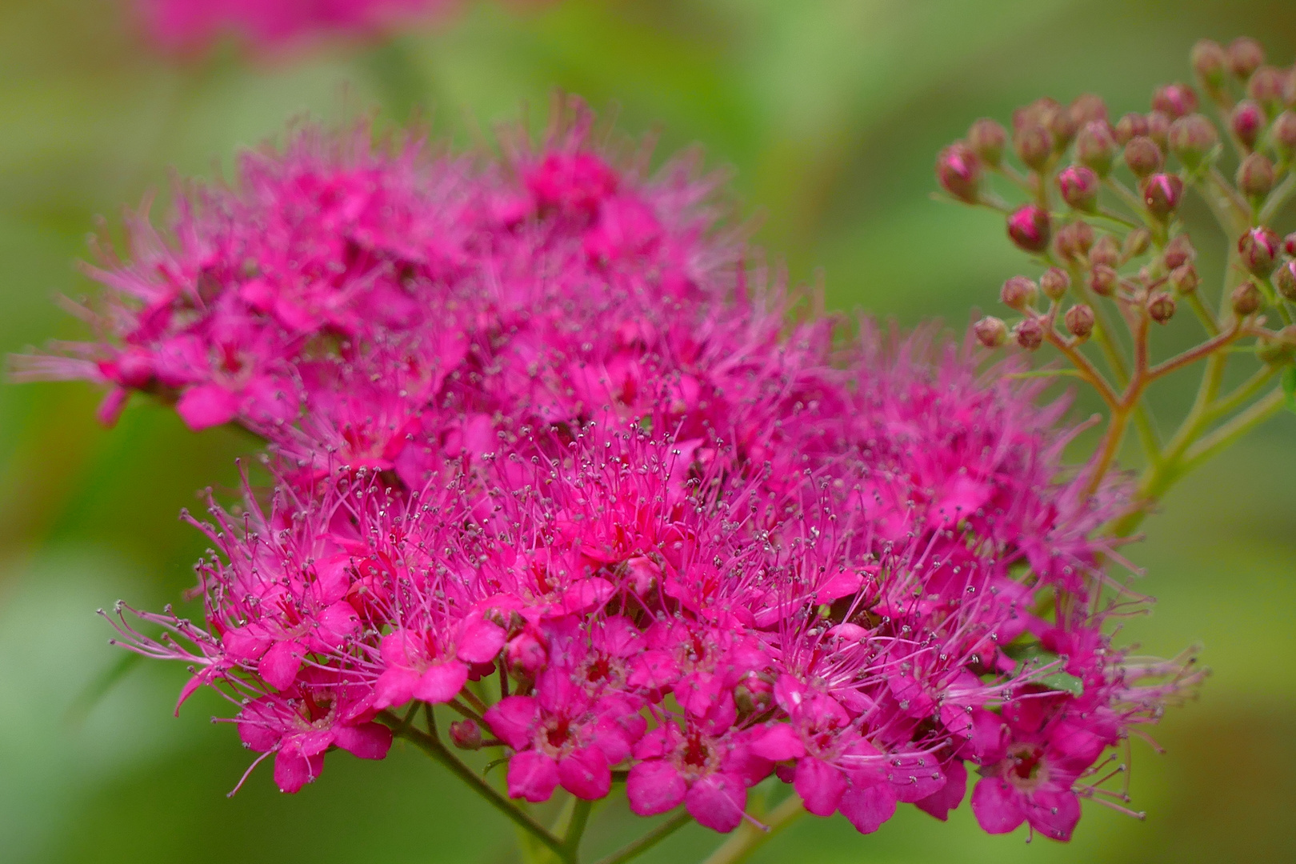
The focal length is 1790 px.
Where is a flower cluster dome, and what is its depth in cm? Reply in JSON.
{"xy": [610, 500], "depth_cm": 7.8}
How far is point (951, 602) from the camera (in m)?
0.08
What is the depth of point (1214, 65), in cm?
9.1
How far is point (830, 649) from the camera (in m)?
0.08
